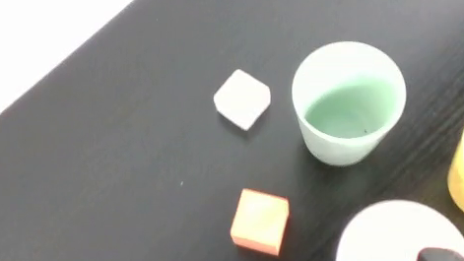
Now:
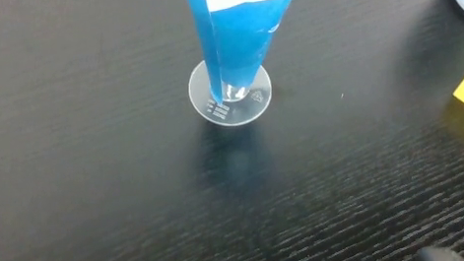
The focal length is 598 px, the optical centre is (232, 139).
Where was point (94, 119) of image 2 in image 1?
out of view
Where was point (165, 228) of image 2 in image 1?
out of view
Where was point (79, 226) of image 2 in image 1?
out of view
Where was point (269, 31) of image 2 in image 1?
out of view
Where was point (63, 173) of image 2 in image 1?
out of view
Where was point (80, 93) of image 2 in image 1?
out of view
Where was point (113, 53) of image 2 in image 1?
out of view
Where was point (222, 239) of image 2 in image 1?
out of view
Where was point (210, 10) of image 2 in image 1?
out of view
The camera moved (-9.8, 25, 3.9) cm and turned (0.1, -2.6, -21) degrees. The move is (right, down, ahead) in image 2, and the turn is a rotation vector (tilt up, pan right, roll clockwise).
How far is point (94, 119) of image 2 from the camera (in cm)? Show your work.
Same point in image 1: out of view, so can't triangulate
Depth ≈ 37.6 cm
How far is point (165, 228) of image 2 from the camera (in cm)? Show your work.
Same point in image 1: out of view, so can't triangulate
Depth ≈ 34.7 cm
